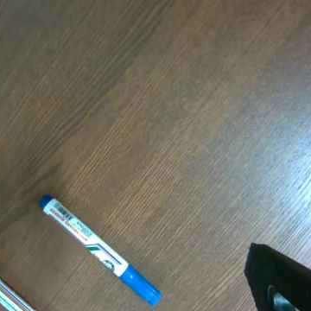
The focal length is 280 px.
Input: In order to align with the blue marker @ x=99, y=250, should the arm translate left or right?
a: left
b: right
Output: a
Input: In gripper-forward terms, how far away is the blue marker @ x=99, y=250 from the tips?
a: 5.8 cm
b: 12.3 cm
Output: b
